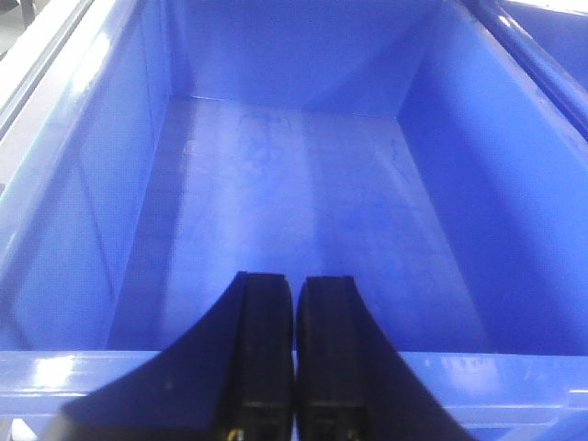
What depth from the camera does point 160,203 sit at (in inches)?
17.44

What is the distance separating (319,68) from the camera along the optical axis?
0.563 meters

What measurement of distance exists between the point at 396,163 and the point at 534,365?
1.234 feet

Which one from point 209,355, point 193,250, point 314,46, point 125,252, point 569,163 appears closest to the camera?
point 209,355

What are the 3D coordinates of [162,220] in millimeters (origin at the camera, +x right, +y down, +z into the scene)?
(-115, 19, 427)

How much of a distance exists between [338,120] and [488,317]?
30.9cm

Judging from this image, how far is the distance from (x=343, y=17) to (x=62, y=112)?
368mm

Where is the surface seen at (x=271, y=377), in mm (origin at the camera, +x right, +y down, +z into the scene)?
(-2, 31, 79)

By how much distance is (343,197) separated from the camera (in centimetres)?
49.3

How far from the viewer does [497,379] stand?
18.5cm

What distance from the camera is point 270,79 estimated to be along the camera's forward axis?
0.570 m

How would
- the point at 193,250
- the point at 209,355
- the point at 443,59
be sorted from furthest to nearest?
the point at 443,59, the point at 193,250, the point at 209,355

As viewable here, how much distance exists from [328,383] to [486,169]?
15.11 inches

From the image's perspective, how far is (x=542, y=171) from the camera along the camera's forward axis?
1.122ft

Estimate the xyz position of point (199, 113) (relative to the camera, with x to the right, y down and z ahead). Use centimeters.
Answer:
(-10.4, -10.6, 56.0)

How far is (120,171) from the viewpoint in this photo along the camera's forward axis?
35.6cm

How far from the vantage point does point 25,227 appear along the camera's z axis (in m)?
0.199

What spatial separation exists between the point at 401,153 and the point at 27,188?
1.467ft

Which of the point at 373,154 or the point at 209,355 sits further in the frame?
the point at 373,154

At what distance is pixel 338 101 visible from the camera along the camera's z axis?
598 millimetres

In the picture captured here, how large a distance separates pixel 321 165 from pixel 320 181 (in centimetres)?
2.8

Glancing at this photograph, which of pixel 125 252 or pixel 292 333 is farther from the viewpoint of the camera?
pixel 125 252

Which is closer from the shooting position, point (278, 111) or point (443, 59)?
point (443, 59)
